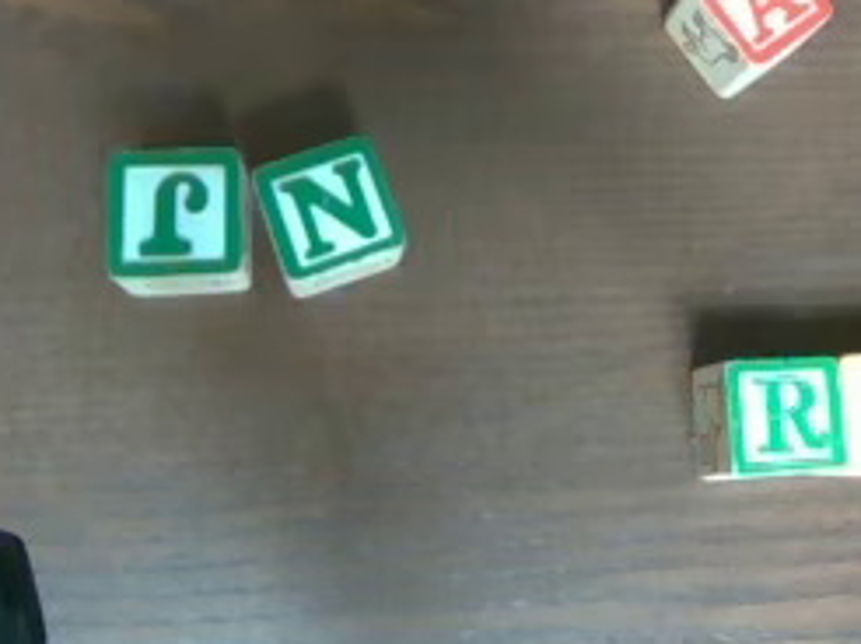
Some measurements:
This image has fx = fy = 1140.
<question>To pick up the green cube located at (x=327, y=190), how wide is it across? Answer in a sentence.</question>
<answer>Width-wise, the green cube located at (x=327, y=190) comes in at 1.1 in.</answer>
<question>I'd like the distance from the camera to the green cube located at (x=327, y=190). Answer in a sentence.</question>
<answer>Relative to the camera, the green cube located at (x=327, y=190) sits at a depth of 10.6 in.</answer>
